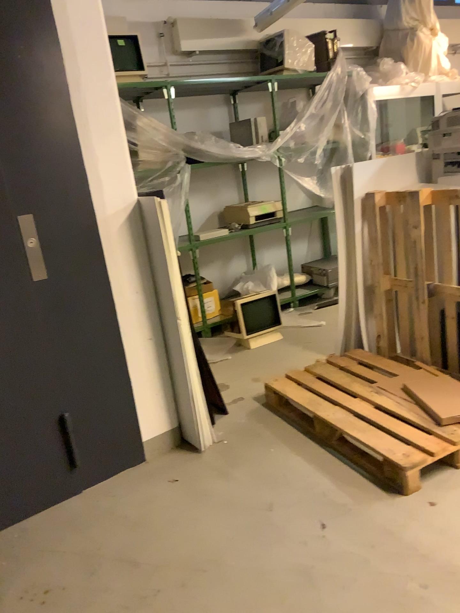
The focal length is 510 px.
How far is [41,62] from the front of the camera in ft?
7.34

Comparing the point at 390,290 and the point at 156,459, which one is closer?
the point at 156,459

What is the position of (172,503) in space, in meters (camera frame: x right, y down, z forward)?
(-0.27, 0.97, 2.42)

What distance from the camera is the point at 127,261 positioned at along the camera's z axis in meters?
2.59

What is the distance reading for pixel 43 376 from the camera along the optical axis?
95.7 inches

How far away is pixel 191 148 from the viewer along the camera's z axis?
13.6 ft

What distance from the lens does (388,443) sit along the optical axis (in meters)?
2.41

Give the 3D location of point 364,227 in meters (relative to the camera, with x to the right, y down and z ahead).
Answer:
(0.90, -0.48, 3.39)

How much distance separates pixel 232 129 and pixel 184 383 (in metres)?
2.79

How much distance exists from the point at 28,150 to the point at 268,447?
6.24 feet

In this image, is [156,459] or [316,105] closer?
[156,459]

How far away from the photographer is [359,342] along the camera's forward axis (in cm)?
362

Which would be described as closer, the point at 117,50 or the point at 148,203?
the point at 148,203

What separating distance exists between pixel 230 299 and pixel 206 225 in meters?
0.74

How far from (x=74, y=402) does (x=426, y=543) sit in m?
1.69

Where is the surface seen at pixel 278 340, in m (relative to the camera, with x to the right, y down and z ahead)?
(0.42, 0.35, 4.41)

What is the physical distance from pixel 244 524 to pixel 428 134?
2705mm

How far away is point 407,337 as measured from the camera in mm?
3338

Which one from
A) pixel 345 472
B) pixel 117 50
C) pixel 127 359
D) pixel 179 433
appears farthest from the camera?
pixel 117 50

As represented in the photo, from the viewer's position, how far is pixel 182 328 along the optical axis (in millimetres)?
2670

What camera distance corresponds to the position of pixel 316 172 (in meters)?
4.97

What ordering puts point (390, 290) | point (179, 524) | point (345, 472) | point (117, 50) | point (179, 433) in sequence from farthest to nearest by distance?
point (117, 50) → point (390, 290) → point (179, 433) → point (345, 472) → point (179, 524)

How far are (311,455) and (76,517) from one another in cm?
119
